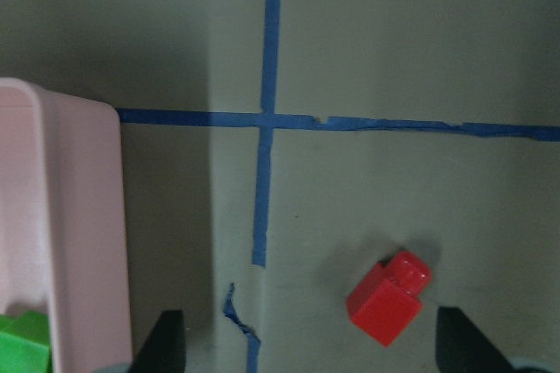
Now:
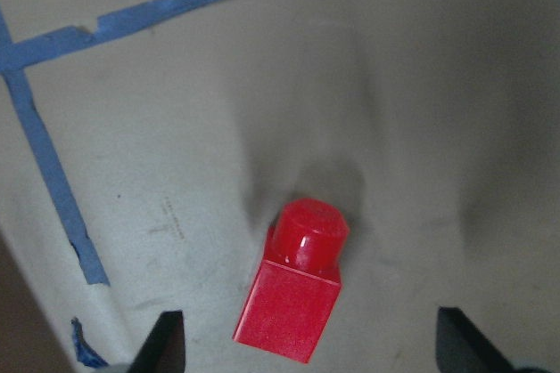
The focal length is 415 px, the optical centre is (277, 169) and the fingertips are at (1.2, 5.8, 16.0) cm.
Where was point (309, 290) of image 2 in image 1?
[404, 303]
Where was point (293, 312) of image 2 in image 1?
[391, 313]
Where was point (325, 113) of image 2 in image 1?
[433, 207]
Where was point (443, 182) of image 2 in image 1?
[486, 267]
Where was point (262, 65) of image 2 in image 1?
[408, 170]
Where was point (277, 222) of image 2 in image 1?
[392, 258]
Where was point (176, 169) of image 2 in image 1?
[333, 211]
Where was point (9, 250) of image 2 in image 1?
[211, 230]
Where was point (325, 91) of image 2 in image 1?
[437, 195]
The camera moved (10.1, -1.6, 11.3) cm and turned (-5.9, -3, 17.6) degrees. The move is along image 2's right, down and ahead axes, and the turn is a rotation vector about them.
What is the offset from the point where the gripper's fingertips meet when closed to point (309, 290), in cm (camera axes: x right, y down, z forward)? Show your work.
In image 1: (404, 303)
Lens distortion: small
Without the rotation = (404, 303) rotated by (5.9, 3, -17.6) degrees = (453, 213)
Parallax in x = 453 - 309 = 144 px
Pixels from centre = 453 - 277 = 176 px
Depth = (focal length * move right - pixels from centre * move ahead) / parallax = (415 * 10.1 - 176 * 11.3) / 144 = (4191.5 - 1988.8) / 144 = 2202.7 / 144 = 15.3 cm
Right of the camera = (x - centre x) * depth / focal length = (309 - 277) * 15.3 / 415 = 1.2 cm
Down from the camera = (y - centre y) * depth / focal length = (290 - 169) * 15.3 / 415 = 4.5 cm
Offset = (right, down, depth) - fingertips = (1.2, 4.5, 15.3) - (1.2, 5.8, 16.0) = (0.0, -1.3, -0.7) cm
Would the fingertips close on that exact spot? maybe
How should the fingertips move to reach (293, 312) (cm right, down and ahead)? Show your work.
In image 1: (391, 313)
Lens distortion: small
Without the rotation = (391, 313) rotated by (5.9, 3, -17.6) degrees = (443, 226)
Parallax in x = 443 - 293 = 150 px
Pixels from centre = 443 - 277 = 166 px
Depth = (focal length * move right - pixels from centre * move ahead) / parallax = (415 * 10.1 - 166 * 11.3) / 150 = (4191.5 - 1875.8) / 150 = 2315.7 / 150 = 15.4 cm
Right of the camera = (x - centre x) * depth / focal length = (293 - 277) * 15.4 / 415 = 0.6 cm
Down from the camera = (y - centre y) * depth / focal length = (312 - 169) * 15.4 / 415 = 5.3 cm
Offset = (right, down, depth) - fingertips = (0.6, 5.3, 15.4) - (1.2, 5.8, 16.0) = (-0.6, -0.5, -0.6) cm
Would the fingertips close on that exact spot? yes
